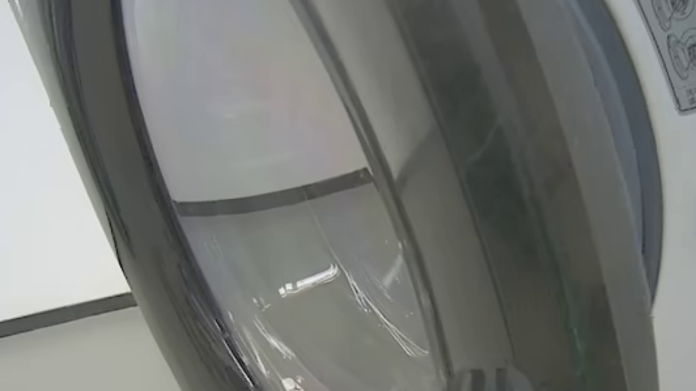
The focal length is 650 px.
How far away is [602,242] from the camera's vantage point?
0.349 feet

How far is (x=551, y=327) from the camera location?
107 mm

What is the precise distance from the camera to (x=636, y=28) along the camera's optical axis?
0.242 meters

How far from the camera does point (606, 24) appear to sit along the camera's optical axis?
0.251m

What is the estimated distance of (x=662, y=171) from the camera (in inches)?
9.79

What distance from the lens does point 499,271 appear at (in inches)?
4.31

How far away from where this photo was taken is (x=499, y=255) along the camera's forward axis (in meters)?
0.108

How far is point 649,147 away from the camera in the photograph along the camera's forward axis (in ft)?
0.821

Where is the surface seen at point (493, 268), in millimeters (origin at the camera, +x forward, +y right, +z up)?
(110, 26, -13)

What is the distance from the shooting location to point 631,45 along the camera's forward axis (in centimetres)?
24.6
